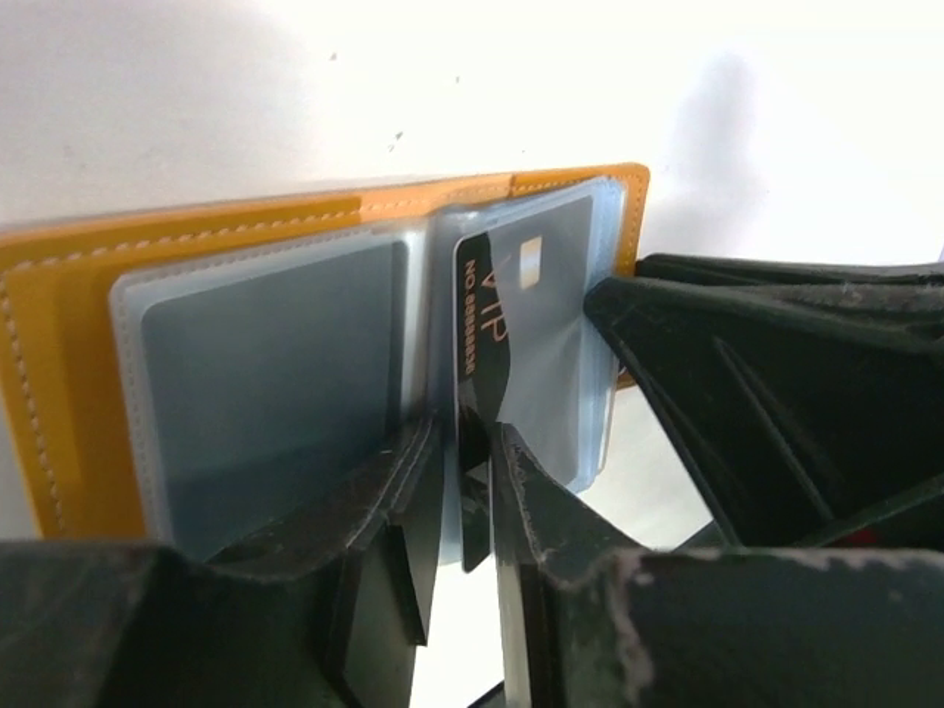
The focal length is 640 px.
measured fingertip distance to the card holder at 46,272 (cm): 8.9
